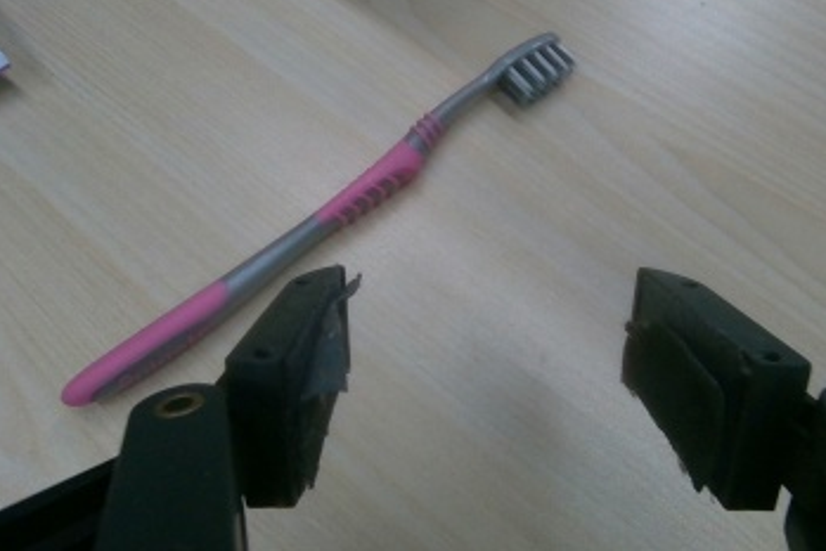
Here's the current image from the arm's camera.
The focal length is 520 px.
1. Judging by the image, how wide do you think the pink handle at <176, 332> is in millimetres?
10 mm.
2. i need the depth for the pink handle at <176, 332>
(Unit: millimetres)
143 mm.
